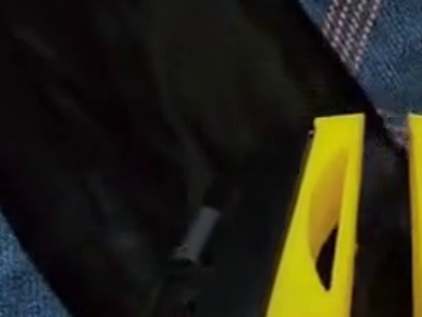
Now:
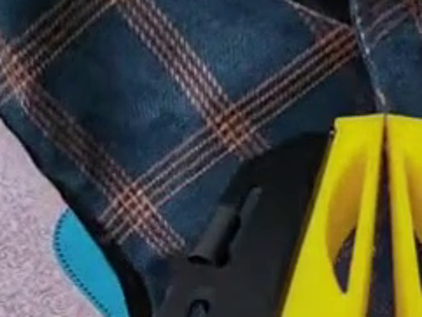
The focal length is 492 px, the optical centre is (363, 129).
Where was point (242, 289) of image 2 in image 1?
on the gripper
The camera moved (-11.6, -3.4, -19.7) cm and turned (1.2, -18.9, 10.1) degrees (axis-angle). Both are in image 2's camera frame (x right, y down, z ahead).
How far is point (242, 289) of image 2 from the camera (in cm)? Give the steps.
In image 1: it moves with the camera, so can't triangulate
Estimated depth ≈ 7.8 cm
